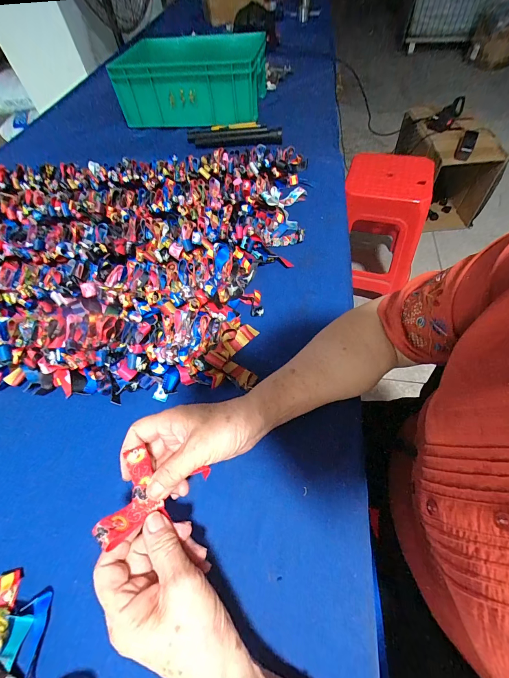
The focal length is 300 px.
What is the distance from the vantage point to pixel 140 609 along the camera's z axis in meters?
0.22

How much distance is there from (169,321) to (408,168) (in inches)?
42.43

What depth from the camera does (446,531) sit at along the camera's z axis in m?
0.25

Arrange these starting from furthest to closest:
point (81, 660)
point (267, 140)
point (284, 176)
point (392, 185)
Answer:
1. point (392, 185)
2. point (267, 140)
3. point (284, 176)
4. point (81, 660)

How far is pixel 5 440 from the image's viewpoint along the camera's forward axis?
0.41m

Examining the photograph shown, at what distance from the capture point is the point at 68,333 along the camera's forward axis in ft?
1.48

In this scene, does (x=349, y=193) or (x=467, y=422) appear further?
(x=349, y=193)

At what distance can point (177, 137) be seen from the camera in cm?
82.6

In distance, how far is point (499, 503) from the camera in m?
0.22

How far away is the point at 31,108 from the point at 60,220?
85.90 inches

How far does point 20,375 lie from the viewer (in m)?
0.44

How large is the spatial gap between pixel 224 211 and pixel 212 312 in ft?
0.70

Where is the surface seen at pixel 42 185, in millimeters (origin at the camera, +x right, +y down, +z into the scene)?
(-490, -355, 684)

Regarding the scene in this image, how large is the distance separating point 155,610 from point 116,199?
692mm

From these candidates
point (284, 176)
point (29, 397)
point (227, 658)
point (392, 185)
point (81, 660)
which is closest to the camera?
point (227, 658)

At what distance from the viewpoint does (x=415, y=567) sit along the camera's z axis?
0.37 metres

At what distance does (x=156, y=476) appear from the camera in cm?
28.2

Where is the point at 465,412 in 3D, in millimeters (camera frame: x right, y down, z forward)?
(171, 60, 240)

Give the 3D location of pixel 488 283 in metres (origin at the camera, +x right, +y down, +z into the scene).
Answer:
(0.193, -0.046, 0.244)

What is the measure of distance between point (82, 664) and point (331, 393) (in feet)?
1.16

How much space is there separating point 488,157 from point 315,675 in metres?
1.83

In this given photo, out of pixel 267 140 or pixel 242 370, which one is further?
pixel 267 140
